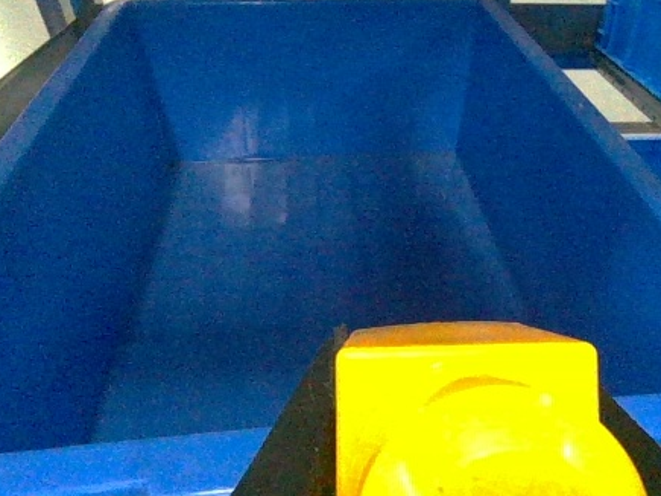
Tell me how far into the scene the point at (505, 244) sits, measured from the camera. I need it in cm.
Approximately 51.9 centimetres.
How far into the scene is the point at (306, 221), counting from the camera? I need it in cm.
58.3 centimetres or so.
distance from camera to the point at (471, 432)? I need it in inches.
Estimated at 2.5 inches.
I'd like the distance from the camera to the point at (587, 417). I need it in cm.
Approximately 6.5 centimetres.
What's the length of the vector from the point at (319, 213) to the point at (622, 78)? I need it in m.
Approximately 0.641 metres.
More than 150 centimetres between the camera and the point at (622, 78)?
no
